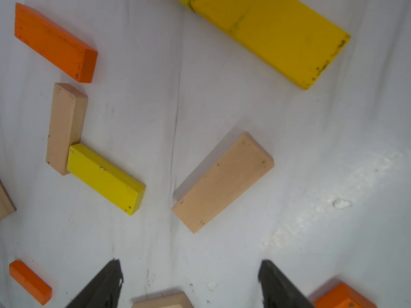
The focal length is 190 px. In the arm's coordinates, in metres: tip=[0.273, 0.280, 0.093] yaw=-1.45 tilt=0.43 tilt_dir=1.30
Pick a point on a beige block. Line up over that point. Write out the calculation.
Beige block: at (223, 182)
Where the gripper would land: (222, 207)
Offset right in the picture ≈ -0.002 m
Offset up in the picture ≈ 0.020 m
Picture right, in the arm's axes = (cos(yaw), sin(yaw)) = (cos(-1.45), sin(-1.45)) = (0.121, -0.993)
Picture up, in the arm's axes = (-sin(yaw), cos(yaw)) = (0.993, 0.121)
Move = offset right × picture right + offset up × picture up = -0.002 × (0.121, -0.993) + 0.020 × (0.993, 0.121) = (0.020, 0.004) m
Target = tip + move = (0.273, 0.280) + (0.020, 0.004) = (0.293, 0.284) m
Distance to move = √(0.020² + 0.004²) = 0.02040 m
Lined up to begin with (within 0.02 m)? 0.02040 ≥ 0.02, so no
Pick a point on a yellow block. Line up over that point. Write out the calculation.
Yellow block: at (105, 177)
Where the gripper would land: (222, 207)
Offset right in the picture ≈ -0.120 m
Offset up in the picture ≈ 0.007 m
Picture right, in the arm's axes = (cos(yaw), sin(yaw)) = (cos(-1.45), sin(-1.45)) = (0.121, -0.993)
Picture up, in the arm's axes = (-sin(yaw), cos(yaw)) = (0.993, 0.121)
Move = offset right × picture right + offset up × picture up = -0.120 × (0.121, -0.993) + 0.007 × (0.993, 0.121) = (-0.008, 0.120) m
Target = tip + move = (0.273, 0.280) + (-0.008, 0.120) = (0.265, 0.400) m
Distance to move = √((-0.008)² + 0.120²) = 0.120 m
Lined up to begin with (within 0.02 m)? 0.120 ≥ 0.02, so no
